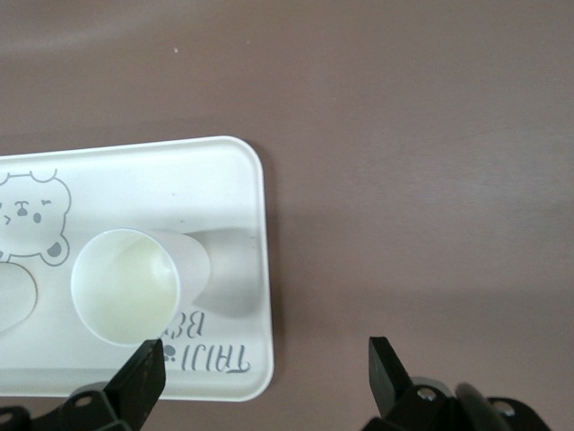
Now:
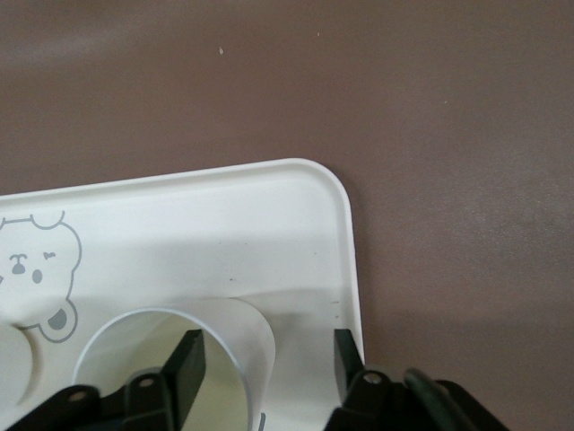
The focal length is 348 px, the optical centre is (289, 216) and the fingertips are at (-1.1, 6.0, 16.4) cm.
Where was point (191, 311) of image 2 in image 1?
[152, 235]
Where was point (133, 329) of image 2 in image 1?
[110, 246]
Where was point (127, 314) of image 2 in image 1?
[105, 233]
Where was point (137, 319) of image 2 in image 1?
[114, 239]
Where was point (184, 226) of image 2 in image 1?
[147, 182]
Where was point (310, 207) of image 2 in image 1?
[237, 172]
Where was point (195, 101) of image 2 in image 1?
[157, 89]
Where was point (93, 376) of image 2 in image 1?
[81, 284]
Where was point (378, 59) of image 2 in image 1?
[290, 65]
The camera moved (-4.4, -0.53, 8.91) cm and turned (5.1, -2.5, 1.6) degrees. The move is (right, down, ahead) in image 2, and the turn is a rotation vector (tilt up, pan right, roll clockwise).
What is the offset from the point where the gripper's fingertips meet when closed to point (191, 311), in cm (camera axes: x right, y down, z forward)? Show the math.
In image 1: (152, 235)
Lens distortion: small
With the camera's turn undone = (152, 235) rotated by (-5.1, 2.5, -1.6) degrees = (169, 269)
Parallax in y = 269 - 311 = -42 px
Pixels from centre = 269 - 216 = 53 px
Depth = (focal length * move down - pixels from centre * move ahead) / parallax = (348 * (-0.53) - 53 * 8.91) / (-42) = (-184.44 - 472.23) / (-42) = -656.67 / (-42) = 15.6 cm
Right of the camera = (x - centre x) * depth / focal length = (191 - 289) * 15.6 / 348 = -4.4 cm
Down from the camera = (y - centre y) * depth / focal length = (311 - 216) * 15.6 / 348 = 4.3 cm
From the fingertips = (right, down, depth) - fingertips = (-4.4, 4.3, 15.6) - (-1.1, 6.0, 16.4) = (-3.3, -1.7, -0.8) cm
Between the fingers? no
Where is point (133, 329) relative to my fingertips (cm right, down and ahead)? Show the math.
In image 1: (110, 246)
Lens distortion: small
With the camera's turn undone = (110, 246) rotated by (-5.1, 2.5, -1.6) degrees = (128, 281)
Parallax in y = 281 - 329 = -48 px
Pixels from centre = 281 - 216 = 65 px
Depth = (focal length * move down - pixels from centre * move ahead) / parallax = (348 * (-0.53) - 65 * 8.91) / (-48) = (-184.44 - 579.15) / (-48) = -763.59 / (-48) = 15.9 cm
Right of the camera = (x - centre x) * depth / focal length = (133 - 289) * 15.9 / 348 = -7.1 cm
Down from the camera = (y - centre y) * depth / focal length = (329 - 216) * 15.9 / 348 = 5.2 cm
From the fingertips = (right, down, depth) - fingertips = (-7.1, 5.2, 15.9) - (-1.1, 6.0, 16.4) = (-6.0, -0.8, -0.5) cm
Between the fingers? no
